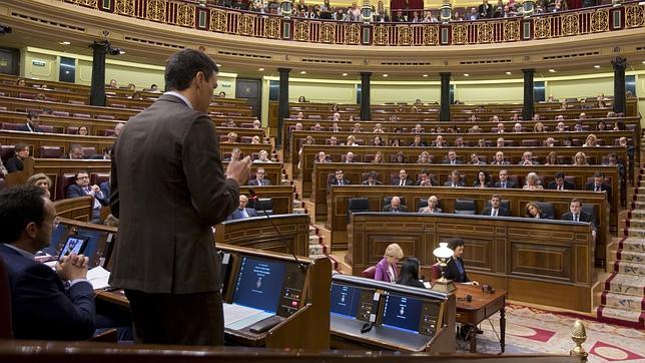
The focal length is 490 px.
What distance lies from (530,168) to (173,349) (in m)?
7.84

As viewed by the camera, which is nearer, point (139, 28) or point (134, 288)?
point (134, 288)

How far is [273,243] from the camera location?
527 centimetres

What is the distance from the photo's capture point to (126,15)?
435 inches

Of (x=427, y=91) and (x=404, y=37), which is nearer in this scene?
(x=404, y=37)

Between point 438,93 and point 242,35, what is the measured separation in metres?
7.86

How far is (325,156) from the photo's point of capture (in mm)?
9039

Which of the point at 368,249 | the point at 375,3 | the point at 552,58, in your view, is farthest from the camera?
the point at 375,3

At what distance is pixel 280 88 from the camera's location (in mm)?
13672

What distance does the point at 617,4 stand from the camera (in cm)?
1145

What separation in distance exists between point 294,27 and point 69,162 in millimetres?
8764

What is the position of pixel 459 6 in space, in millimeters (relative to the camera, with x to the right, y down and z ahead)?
(4795, -6129, 17188)

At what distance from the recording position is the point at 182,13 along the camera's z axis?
1195 centimetres

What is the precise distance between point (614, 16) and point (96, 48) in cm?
1203

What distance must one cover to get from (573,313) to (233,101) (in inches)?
425

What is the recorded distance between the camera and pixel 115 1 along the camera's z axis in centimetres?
1091

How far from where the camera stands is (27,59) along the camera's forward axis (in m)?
13.2

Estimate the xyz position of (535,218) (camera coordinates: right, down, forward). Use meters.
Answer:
(2.69, 0.46, 6.18)

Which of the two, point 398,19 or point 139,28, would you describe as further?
point 398,19

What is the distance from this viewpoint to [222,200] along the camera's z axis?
1236mm

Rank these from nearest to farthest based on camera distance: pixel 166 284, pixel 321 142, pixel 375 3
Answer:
pixel 166 284 < pixel 321 142 < pixel 375 3

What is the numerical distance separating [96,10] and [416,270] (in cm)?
977

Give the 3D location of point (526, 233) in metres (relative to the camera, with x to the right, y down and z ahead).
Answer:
(2.46, 0.62, 5.91)
